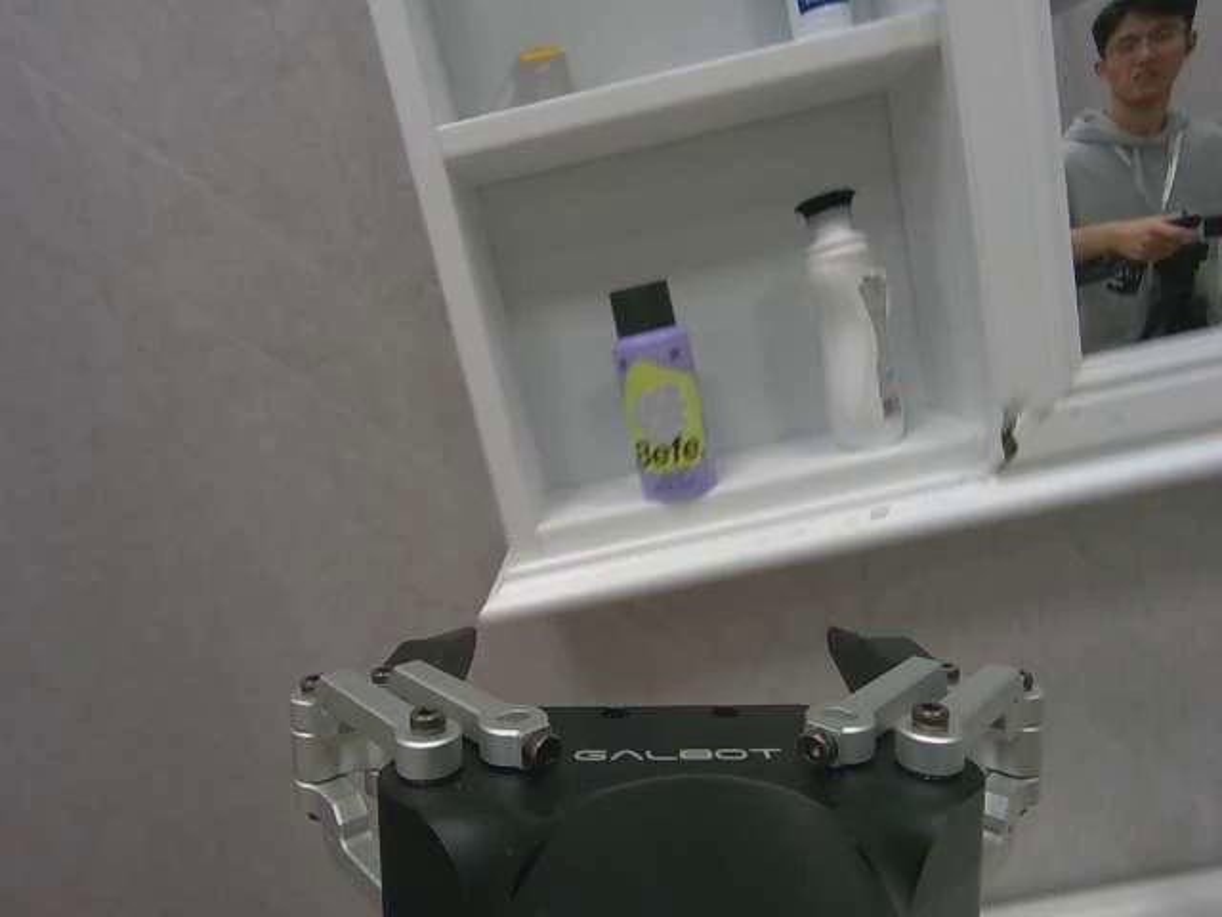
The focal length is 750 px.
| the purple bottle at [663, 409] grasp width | 4.1 cm. |
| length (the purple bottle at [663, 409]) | 12.0 cm. |
